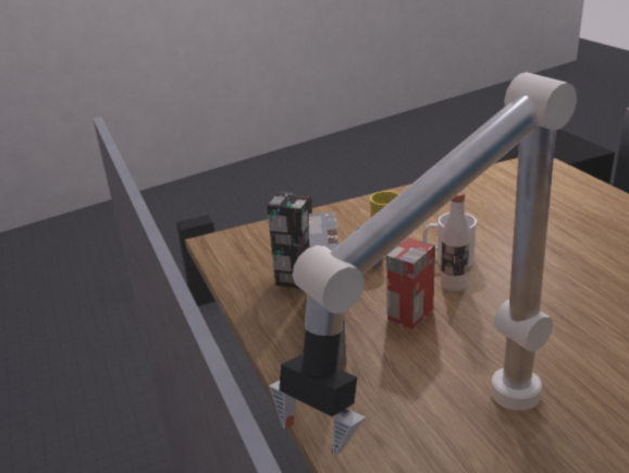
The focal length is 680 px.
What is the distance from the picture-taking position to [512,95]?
0.958m

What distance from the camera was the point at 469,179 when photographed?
3.004ft

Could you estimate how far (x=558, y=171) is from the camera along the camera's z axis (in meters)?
2.070

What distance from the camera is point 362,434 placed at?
1169 millimetres

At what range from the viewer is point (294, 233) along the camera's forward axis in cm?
151.7

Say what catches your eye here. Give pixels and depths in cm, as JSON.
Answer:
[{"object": "bottle", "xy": [455, 246], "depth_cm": 148.3}, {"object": "box", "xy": [288, 233], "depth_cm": 152.2}]

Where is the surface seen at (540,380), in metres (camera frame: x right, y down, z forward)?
(0.404, 0.258, 1.211)

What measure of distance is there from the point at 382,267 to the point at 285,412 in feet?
2.386

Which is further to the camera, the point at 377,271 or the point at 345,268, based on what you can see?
the point at 377,271

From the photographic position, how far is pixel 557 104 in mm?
926

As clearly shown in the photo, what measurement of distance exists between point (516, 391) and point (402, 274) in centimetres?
32.4

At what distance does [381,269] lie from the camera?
1.638 meters

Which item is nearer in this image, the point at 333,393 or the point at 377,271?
the point at 333,393

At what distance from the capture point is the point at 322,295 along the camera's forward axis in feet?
2.790

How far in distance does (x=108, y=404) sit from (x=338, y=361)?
149.5 cm

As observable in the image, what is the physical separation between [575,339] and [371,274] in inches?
19.00

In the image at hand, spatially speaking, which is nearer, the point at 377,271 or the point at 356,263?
the point at 356,263

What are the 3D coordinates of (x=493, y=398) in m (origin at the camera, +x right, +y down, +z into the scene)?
(0.322, 0.291, 1.218)
